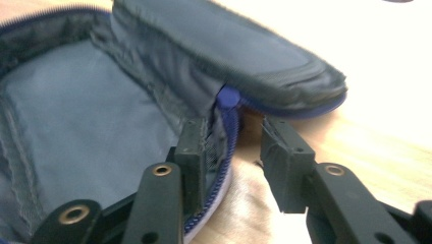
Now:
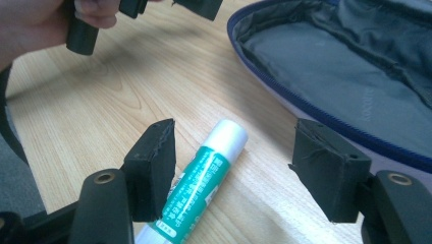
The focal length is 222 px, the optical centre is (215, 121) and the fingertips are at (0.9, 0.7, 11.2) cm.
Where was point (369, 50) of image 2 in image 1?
[134, 68]
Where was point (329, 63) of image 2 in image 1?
[91, 91]
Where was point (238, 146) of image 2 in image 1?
out of view
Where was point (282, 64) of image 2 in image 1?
[34, 102]
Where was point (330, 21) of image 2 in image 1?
[108, 37]
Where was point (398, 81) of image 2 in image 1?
[152, 104]
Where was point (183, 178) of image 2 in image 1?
out of view
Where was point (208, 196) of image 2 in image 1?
out of view
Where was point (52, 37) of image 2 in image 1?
out of view
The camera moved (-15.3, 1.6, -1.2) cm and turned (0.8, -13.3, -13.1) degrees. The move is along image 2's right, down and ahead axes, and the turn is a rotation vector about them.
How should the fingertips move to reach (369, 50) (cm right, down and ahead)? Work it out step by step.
Same point in image 1: (134, 68)
Lens distortion: small
Without the rotation = (134, 68) rotated by (-0.8, 13.3, 13.1) degrees = (201, 63)
Shift in x = 201 - 369 = -168 px
Pixels from centre = 201 - 215 = -14 px
Depth = (focal length * move right - pixels from centre * move ahead) / shift = (222 * (-15.3) - (-14) * (-1.2)) / (-168) = (-3396.6 - 16.8) / (-168) = -3413.4 / (-168) = 20.3 cm
Right of the camera: about 14.2 cm
Down from the camera: about -6.6 cm
Offset = (right, down, depth) - fingertips = (14.2, -6.6, 20.3) - (0.9, 0.7, 11.2) = (13.3, -7.3, 9.1) cm
Between the fingers? no
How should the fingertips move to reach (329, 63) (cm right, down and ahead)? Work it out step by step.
Same point in image 1: (91, 91)
Lens distortion: small
Without the rotation = (91, 91) rotated by (-0.8, 13.3, 13.1) degrees = (160, 77)
Shift in x = 160 - 329 = -169 px
Pixels from centre = 160 - 215 = -55 px
Depth = (focal length * move right - pixels from centre * move ahead) / shift = (222 * (-15.3) - (-55) * (-1.2)) / (-169) = (-3396.6 - 66) / (-169) = -3462.6 / (-169) = 20.5 cm
Right of the camera = (x - centre x) * depth / focal length = (329 - 215) * 20.5 / 222 = 10.5 cm
Down from the camera = (y - centre y) * depth / focal length = (63 - 121) * 20.5 / 222 = -5.4 cm
Offset = (right, down, depth) - fingertips = (10.5, -5.4, 20.5) - (0.9, 0.7, 11.2) = (9.6, -6.1, 9.3) cm
Between the fingers? no
